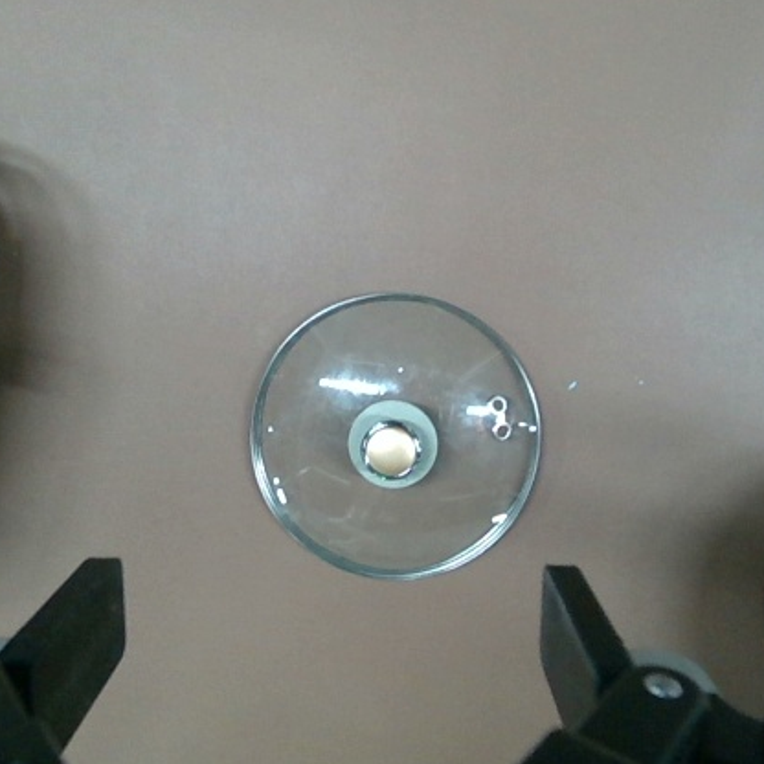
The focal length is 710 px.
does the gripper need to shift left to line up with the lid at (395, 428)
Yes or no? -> no
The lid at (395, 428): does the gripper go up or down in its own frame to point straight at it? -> down
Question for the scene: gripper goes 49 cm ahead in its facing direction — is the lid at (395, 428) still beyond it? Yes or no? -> no
